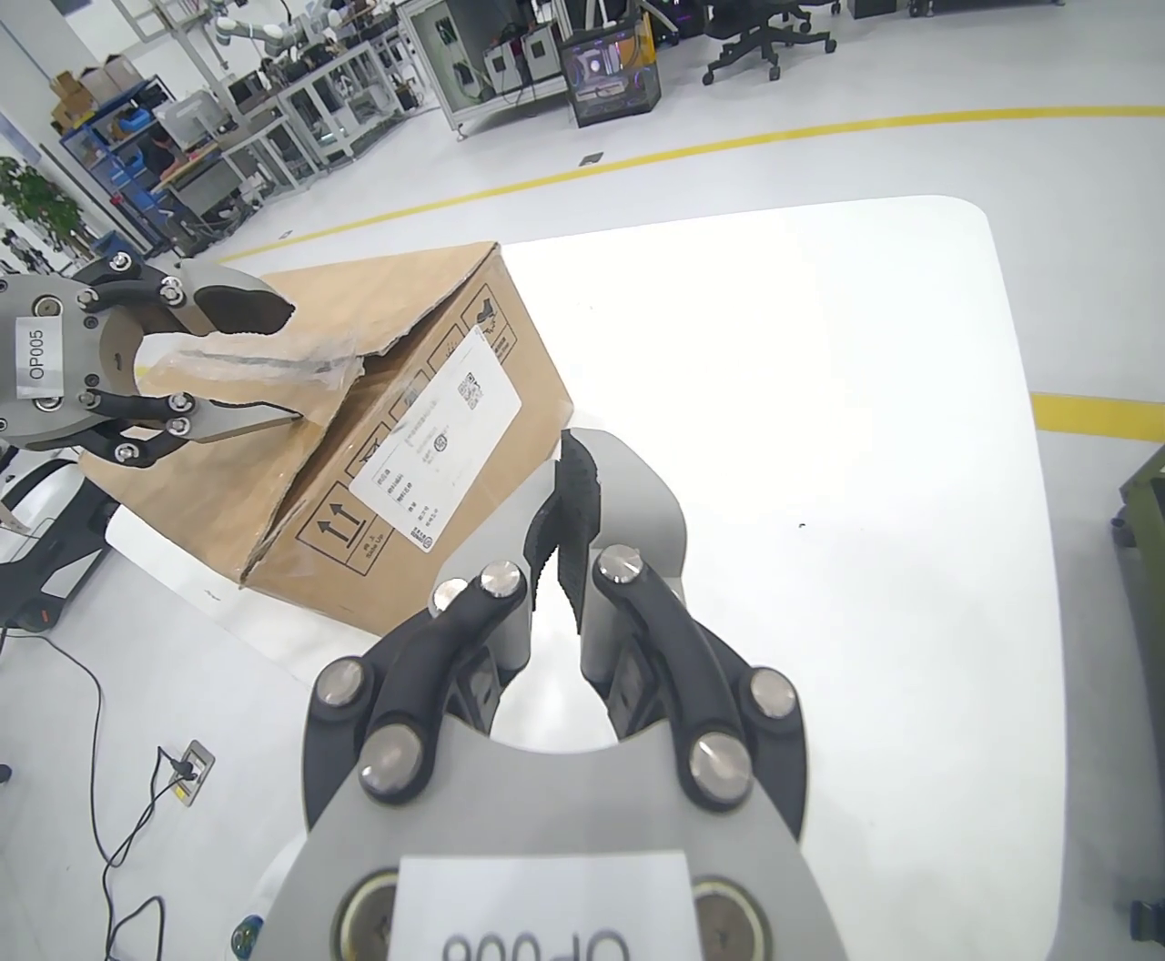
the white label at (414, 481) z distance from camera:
25.9cm
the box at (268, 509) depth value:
20.0cm
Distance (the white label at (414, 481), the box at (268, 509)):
7.7cm
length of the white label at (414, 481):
12.5cm
